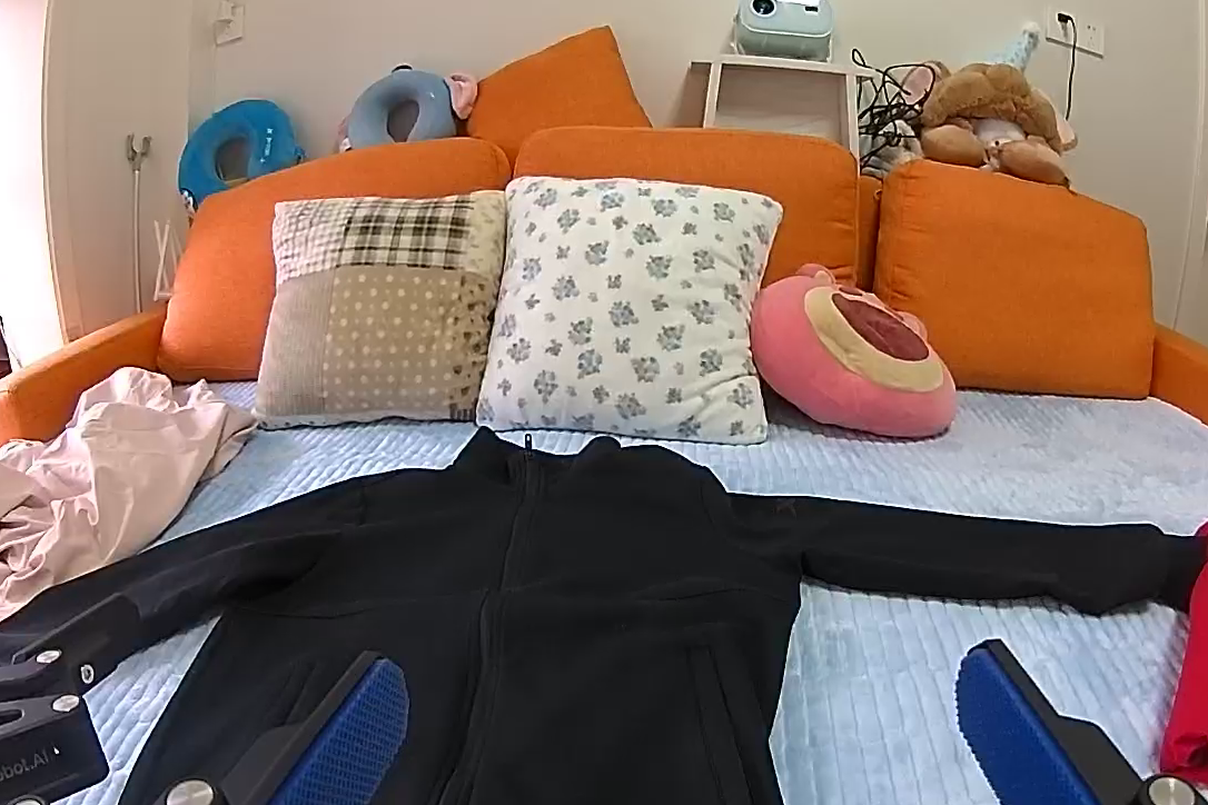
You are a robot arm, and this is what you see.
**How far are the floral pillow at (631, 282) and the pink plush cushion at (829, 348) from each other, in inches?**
11.2 in

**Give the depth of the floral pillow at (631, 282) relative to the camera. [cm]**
90.7 cm

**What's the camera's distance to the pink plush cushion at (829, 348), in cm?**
92.2 cm

